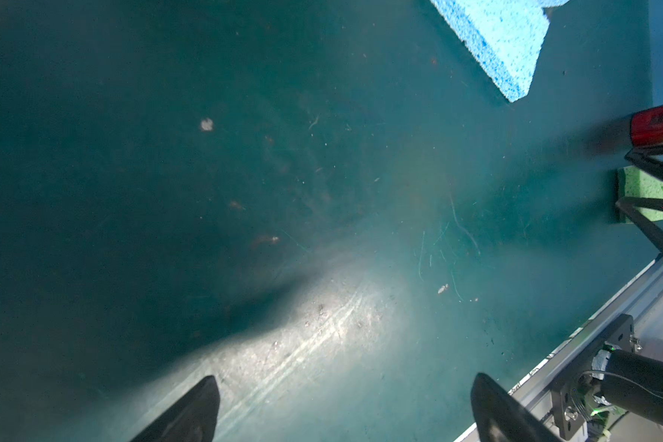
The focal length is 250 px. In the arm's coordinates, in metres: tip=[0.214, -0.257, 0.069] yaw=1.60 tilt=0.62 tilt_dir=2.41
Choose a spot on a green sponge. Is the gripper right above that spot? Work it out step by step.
Green sponge: pixel (638, 184)
Spot straight below the gripper: (296, 330)
Gap right in the image ≈ 0.430 m
Gap up in the image ≈ 0.107 m
Image right, in the arm's axes = (cos(yaw), sin(yaw)) = (cos(1.60), sin(1.60)) = (-0.029, 1.000)
Image up, in the arm's axes = (-sin(yaw), cos(yaw)) = (-1.000, -0.029)
Move = gap right × image right + gap up × image up = 0.430 × (-0.029, 1.000) + 0.107 × (-1.000, -0.029) = (-0.119, 0.427) m
Goal = tip + move = (0.214, -0.257) + (-0.119, 0.427) = (0.095, 0.170) m
Length of the move = √((-0.119)² + 0.427²) = 0.443 m
Lined up (within 0.02 m)? 0.443 ≥ 0.02, so no
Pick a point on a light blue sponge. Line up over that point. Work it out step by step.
Light blue sponge: pixel (500, 23)
Spot straight below the gripper: (296, 330)
Gap right in the image ≈ 0.157 m
Gap up in the image ≈ 0.203 m
Image right, in the arm's axes = (cos(yaw), sin(yaw)) = (cos(1.60), sin(1.60)) = (-0.029, 1.000)
Image up, in the arm's axes = (-sin(yaw), cos(yaw)) = (-1.000, -0.029)
Move = gap right × image right + gap up × image up = 0.157 × (-0.029, 1.000) + 0.203 × (-1.000, -0.029) = (-0.208, 0.151) m
Goal = tip + move = (0.214, -0.257) + (-0.208, 0.151) = (0.006, -0.106) m
Length of the move = √((-0.208)² + 0.151²) = 0.257 m
Lined up to begin with (within 0.02 m)? 0.257 ≥ 0.02, so no
